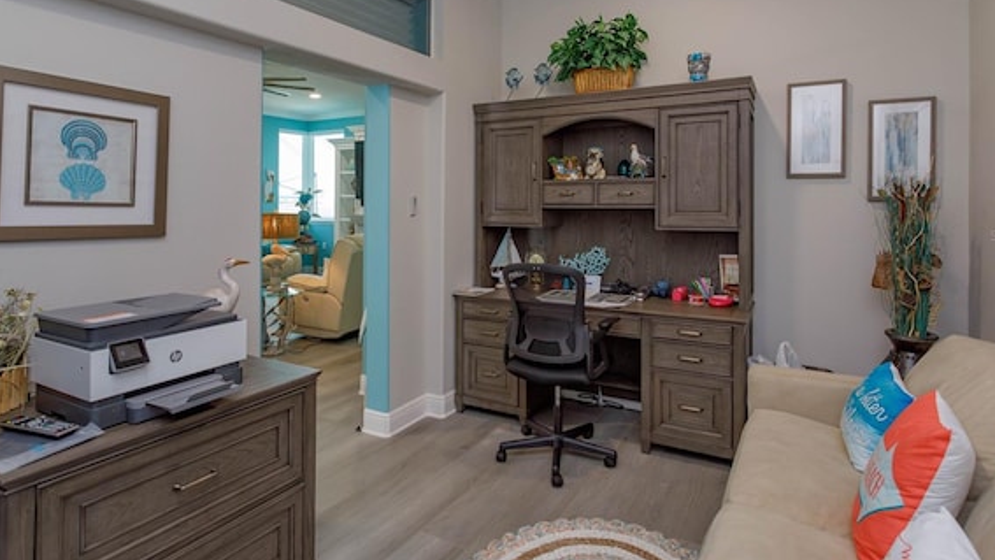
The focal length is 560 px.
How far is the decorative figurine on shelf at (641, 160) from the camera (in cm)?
344.5
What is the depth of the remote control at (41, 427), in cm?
134.1
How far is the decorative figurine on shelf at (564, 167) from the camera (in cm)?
363.1
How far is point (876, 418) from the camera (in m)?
1.83
